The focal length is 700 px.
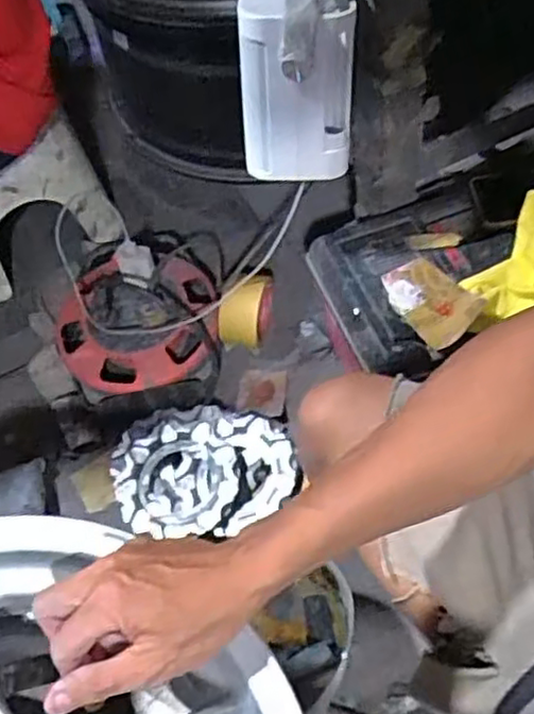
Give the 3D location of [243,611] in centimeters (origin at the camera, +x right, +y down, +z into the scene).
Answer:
(-1.4, 15.3, 44.1)

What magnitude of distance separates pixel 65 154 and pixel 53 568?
58.0cm

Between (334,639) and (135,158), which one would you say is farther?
(135,158)

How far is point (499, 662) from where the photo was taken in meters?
0.518

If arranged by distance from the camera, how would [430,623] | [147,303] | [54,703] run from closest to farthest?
1. [54,703]
2. [430,623]
3. [147,303]

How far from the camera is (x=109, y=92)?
1171mm

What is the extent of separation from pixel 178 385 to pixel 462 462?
503 millimetres

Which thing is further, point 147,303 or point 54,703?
point 147,303

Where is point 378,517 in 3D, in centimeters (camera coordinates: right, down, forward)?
(6.9, 9.8, 44.1)

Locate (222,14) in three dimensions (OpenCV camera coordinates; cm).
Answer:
(-5.4, -41.4, 81.6)

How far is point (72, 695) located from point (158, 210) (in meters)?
0.746

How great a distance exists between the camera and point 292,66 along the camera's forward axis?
21.97 inches

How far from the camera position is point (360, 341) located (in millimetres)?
723

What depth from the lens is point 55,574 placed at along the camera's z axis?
1.713 feet

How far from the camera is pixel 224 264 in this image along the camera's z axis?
100.8 centimetres

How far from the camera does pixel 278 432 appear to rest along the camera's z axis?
827mm

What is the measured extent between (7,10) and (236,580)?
24.06 inches

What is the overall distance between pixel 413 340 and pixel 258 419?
23.0 cm

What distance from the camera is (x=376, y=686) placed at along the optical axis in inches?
28.73

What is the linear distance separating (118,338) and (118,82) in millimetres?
568

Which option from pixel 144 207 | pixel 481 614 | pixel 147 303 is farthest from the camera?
pixel 144 207

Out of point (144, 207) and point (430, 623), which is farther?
point (144, 207)

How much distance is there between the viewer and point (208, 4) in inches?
31.86
